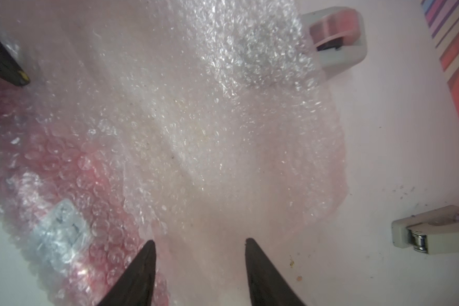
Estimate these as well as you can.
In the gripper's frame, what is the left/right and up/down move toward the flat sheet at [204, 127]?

Left 0.1 inches and up 1.0 inches.

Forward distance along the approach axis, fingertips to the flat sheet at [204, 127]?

4.3 inches.

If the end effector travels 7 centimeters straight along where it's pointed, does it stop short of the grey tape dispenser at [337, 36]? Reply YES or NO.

YES.

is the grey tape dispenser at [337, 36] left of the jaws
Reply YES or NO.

NO.

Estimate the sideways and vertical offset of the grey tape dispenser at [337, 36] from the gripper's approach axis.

Right 4.8 inches and up 4.1 inches.

